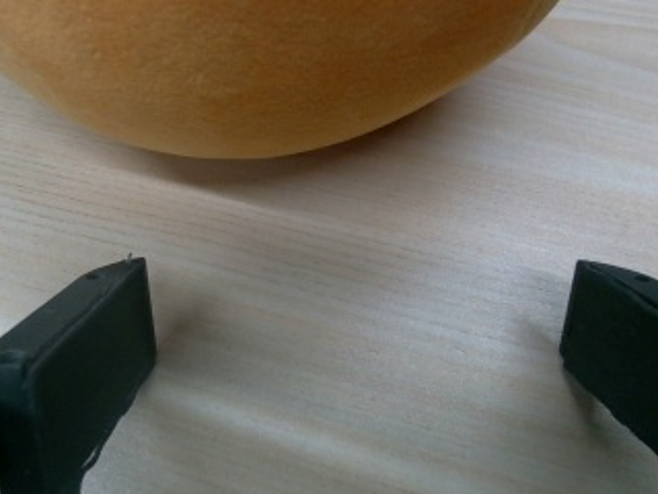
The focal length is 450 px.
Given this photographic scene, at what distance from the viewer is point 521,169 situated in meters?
0.125

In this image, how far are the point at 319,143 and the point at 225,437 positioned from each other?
0.066 m

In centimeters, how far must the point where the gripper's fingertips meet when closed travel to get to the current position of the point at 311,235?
1.4

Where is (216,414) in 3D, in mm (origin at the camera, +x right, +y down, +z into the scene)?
(-24, 36, 94)

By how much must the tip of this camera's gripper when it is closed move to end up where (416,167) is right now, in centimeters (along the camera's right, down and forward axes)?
(1.9, -2.8, 1.2)

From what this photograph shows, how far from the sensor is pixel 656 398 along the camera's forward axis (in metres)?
0.067

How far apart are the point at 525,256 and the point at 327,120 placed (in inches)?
2.41

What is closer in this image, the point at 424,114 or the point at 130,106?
the point at 130,106

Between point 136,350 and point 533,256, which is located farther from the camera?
point 533,256

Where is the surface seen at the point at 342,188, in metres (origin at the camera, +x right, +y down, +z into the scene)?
(0.004, -0.016, 0.121)

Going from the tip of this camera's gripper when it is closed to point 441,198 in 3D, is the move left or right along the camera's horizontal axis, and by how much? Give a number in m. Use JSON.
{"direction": "right", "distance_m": 0.024}

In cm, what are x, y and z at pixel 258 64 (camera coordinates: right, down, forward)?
(-1.1, -2.9, 7.2)

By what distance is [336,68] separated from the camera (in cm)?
7.5

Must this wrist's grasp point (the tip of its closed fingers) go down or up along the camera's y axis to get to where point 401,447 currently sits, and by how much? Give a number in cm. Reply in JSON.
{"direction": "down", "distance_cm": 3.5}

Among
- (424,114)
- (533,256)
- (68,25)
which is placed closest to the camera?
(68,25)

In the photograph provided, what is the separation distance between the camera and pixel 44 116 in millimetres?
132

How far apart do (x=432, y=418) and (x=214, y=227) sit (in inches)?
2.72

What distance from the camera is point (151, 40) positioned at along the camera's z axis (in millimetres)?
67

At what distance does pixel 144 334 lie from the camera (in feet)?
0.261

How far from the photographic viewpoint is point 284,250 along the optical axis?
113 millimetres

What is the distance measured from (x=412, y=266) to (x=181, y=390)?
0.061 metres

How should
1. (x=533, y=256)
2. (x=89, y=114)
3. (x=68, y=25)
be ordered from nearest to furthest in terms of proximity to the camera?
(x=68, y=25) < (x=89, y=114) < (x=533, y=256)

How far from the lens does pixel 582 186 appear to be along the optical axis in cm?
12.2

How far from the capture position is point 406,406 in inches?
3.77

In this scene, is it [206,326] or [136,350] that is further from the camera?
[206,326]

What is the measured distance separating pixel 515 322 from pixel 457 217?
0.030 m

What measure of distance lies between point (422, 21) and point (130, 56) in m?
0.047
